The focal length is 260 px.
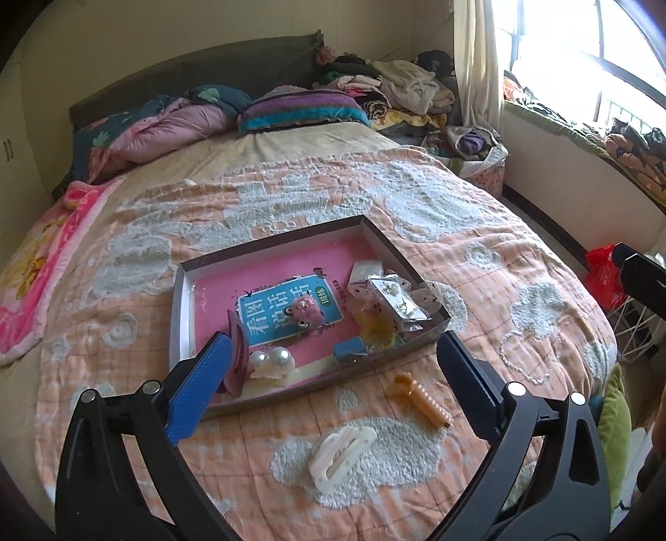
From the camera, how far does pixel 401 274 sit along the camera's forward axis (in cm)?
34.0

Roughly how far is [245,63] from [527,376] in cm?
217.9

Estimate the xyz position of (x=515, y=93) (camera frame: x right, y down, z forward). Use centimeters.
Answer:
(132.8, -123.9, 117.3)

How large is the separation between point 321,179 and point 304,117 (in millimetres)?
632

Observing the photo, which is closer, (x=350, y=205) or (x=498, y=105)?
(x=350, y=205)

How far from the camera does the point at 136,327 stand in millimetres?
284

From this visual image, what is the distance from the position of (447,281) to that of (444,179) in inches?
15.47

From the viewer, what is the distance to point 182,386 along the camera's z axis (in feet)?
0.222

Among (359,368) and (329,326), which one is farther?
(329,326)

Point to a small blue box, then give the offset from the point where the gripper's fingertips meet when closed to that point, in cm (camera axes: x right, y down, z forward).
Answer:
(349, 349), offset (1.6, 4.3, 9.7)

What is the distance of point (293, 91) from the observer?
1101 mm

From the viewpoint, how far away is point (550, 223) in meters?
1.215

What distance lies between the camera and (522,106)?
1112 millimetres

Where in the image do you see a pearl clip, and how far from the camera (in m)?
(271, 360), 0.233 m

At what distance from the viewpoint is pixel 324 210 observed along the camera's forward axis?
0.494 metres

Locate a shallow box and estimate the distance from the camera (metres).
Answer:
(182,300), 0.307 metres

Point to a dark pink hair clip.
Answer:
(239, 357)

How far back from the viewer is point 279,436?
20.3 cm

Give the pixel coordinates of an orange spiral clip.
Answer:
(421,399)

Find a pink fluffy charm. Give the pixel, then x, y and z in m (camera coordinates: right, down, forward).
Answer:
(306, 310), at (-0.029, 0.050, 0.279)

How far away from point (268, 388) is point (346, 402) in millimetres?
81

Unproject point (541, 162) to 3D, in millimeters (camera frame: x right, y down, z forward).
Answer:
(1340, -655, 1134)

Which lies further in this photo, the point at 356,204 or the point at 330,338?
the point at 356,204
